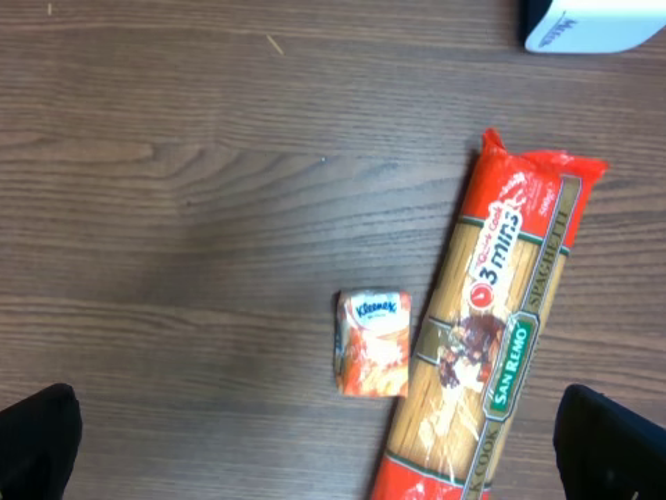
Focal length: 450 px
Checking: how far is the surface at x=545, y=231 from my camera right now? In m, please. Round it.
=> Approx. 0.32m.
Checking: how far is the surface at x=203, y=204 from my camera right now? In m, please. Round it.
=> Approx. 0.34m.
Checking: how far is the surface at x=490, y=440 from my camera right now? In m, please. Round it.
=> Approx. 0.33m.
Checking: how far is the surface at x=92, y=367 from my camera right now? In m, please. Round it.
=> Approx. 0.34m.
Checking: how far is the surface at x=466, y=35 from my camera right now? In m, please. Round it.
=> Approx. 0.35m.
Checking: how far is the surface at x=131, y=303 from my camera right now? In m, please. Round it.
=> Approx. 0.34m.
